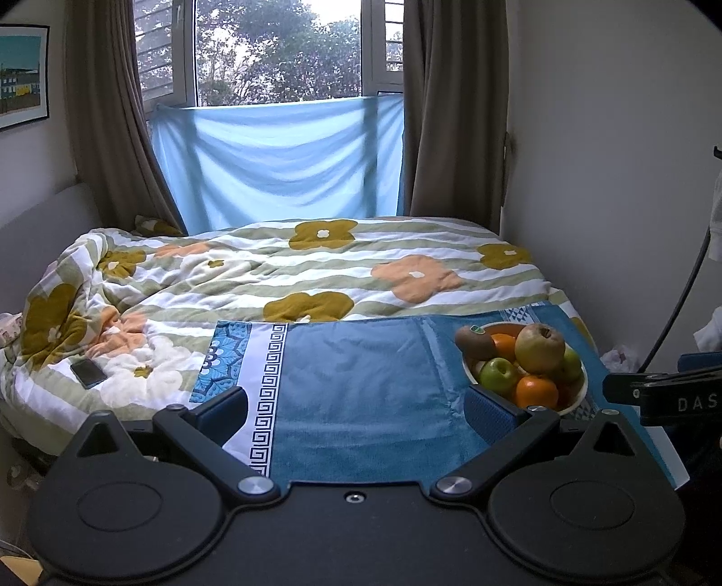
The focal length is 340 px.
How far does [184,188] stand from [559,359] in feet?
5.934

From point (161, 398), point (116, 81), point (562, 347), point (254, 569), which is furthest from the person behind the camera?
point (116, 81)

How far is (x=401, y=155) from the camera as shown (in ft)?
5.333

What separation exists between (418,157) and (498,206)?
0.475 meters

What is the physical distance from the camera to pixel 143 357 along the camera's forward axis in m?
0.777

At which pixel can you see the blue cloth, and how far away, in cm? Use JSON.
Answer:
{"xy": [361, 383], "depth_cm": 46.0}

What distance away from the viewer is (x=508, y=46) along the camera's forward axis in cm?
111.0

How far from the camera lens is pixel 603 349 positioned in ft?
3.095

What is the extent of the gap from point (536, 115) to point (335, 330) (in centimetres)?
131.3

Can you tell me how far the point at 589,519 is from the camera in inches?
1.66

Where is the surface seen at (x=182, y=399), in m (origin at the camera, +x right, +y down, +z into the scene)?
(-0.376, 0.190, 0.645)

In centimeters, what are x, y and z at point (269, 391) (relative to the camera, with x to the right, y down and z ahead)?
(-11.8, 11.0, 44.6)

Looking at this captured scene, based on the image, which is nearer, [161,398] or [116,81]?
[161,398]

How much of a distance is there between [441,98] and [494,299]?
39.10 inches

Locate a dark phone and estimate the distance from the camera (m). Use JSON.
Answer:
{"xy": [88, 373], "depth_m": 0.689}

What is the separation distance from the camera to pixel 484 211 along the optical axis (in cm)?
162.0

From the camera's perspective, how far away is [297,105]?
4.620 feet

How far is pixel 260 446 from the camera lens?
1.213 ft

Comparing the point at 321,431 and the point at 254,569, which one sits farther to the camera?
the point at 321,431
